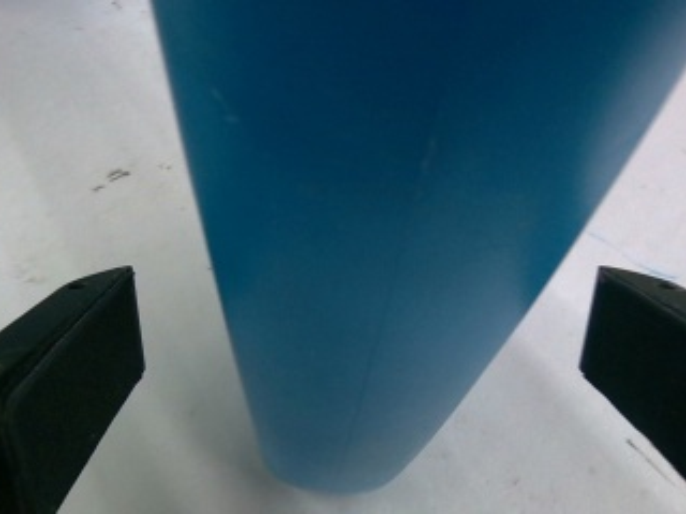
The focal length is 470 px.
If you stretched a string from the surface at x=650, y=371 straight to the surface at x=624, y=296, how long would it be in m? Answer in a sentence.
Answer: From the surface at x=650, y=371 to the surface at x=624, y=296 it is 0.013 meters.
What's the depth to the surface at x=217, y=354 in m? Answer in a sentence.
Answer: In camera coordinates, the surface at x=217, y=354 has a depth of 0.150 meters.
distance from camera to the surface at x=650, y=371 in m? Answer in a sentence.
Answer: The camera sees the surface at x=650, y=371 at a depth of 0.080 meters.
